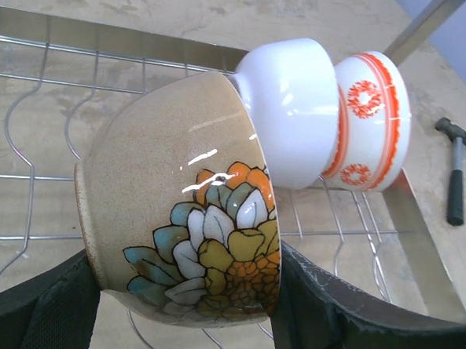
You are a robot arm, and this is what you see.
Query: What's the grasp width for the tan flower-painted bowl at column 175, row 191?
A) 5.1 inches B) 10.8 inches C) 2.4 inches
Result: C
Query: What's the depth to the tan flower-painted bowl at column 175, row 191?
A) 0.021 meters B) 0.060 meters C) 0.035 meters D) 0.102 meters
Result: D
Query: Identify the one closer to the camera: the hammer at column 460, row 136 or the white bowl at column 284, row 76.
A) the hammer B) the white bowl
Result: B
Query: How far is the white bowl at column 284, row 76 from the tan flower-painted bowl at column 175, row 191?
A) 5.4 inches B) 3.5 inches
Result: A
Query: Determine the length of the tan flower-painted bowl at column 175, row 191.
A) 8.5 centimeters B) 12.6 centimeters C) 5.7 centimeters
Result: A
